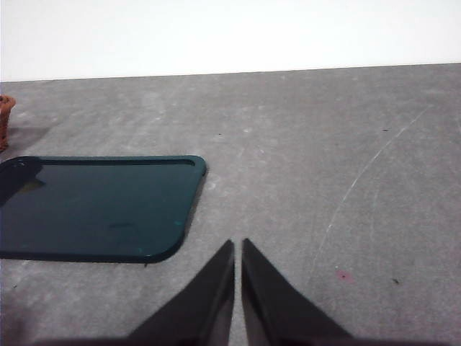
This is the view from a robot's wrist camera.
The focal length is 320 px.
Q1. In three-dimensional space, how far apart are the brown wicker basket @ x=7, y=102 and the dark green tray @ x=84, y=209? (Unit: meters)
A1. 0.234

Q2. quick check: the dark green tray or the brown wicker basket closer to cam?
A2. dark green tray

